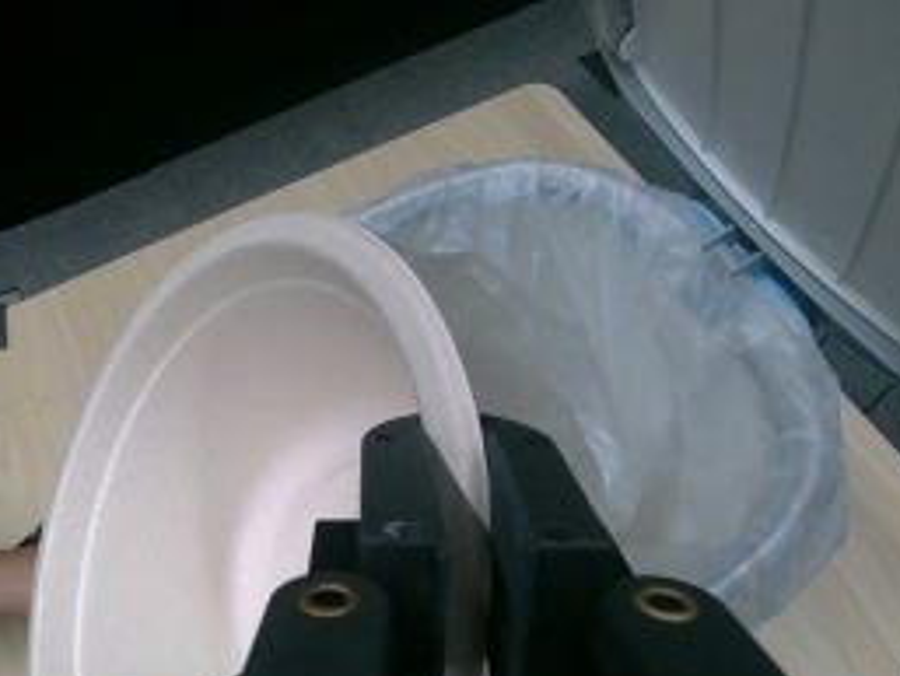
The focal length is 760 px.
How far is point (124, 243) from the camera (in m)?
1.414
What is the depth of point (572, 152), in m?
0.617
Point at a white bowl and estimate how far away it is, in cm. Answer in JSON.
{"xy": [208, 530], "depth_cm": 21.0}
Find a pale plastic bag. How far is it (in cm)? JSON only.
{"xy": [635, 352], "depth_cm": 30.5}
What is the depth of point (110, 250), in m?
1.411
